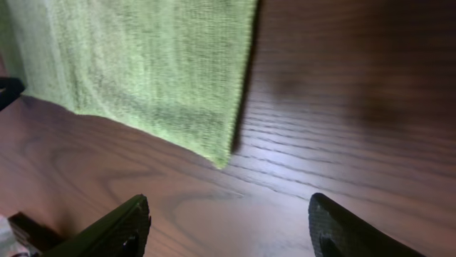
The cloth seen at x=137, y=61 - up or down from the gripper axis in the wrist image? up
The cloth seen at x=137, y=61: how far in front of the fingers, along the direction the hand points? No need to be exact. around 10 centimeters
Exercise: find the lateral displacement from the fingertips to the cloth seen at x=137, y=61. No need to be exact. left: 7 centimeters
